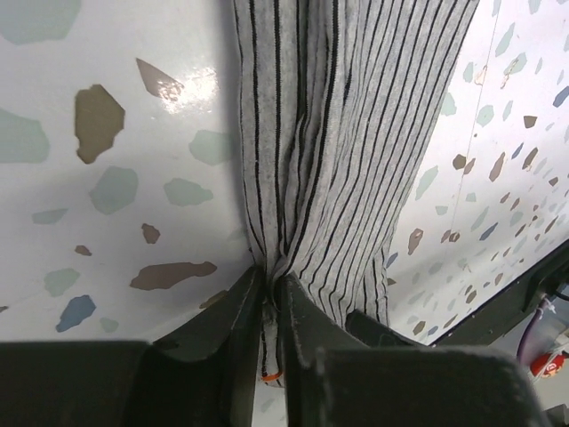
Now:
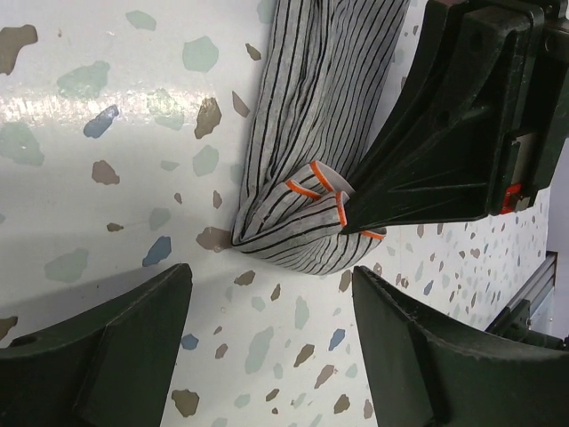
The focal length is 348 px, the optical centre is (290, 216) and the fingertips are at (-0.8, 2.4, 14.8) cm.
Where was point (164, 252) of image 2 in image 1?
[84, 311]
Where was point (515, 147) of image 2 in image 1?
out of view
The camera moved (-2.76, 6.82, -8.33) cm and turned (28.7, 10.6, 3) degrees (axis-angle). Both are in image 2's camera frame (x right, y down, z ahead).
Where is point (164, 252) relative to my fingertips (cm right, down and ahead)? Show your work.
Same point in image 1: (84, 311)
Lens distortion: small
With the camera's turn undone = (84, 311) rotated by (-28.7, -10.6, -3) degrees = (-113, 622)
Shift in y = 622 - 252 = 370 px
Pixels from centre = 622 - 216 = 406 px
Depth = (focal length × move down - pixels from centre × move ahead) / shift = (348 × 6.82 - 406 × (-8.33)) / 370 = (2373.36 - (-3381.98)) / 370 = 5755.34 / 370 = 15.6 cm
Right of the camera = (x - centre x) × depth / focal length = (164 - 290) × 15.6 / 348 = -5.6 cm
Down from the camera = (y - centre y) × depth / focal length = (252 - 216) × 15.6 / 348 = 1.6 cm
Offset = (right, down, depth) - fingertips = (-5.6, 1.6, 15.6) - (-0.8, 2.4, 14.8) = (-4.8, -0.8, 0.8) cm
Between the fingers? maybe
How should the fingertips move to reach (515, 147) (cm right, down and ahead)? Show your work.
Same point in image 1: out of view, so can't triangulate
Depth by eye ≈ 15.5 cm
Right of the camera ≈ 10.2 cm
Down from the camera ≈ -3.1 cm
Offset = (right, down, depth) - fingertips = (10.2, -3.1, 15.5) - (-0.8, 2.4, 14.8) = (11.0, -5.5, 0.7) cm
Between the fingers? no
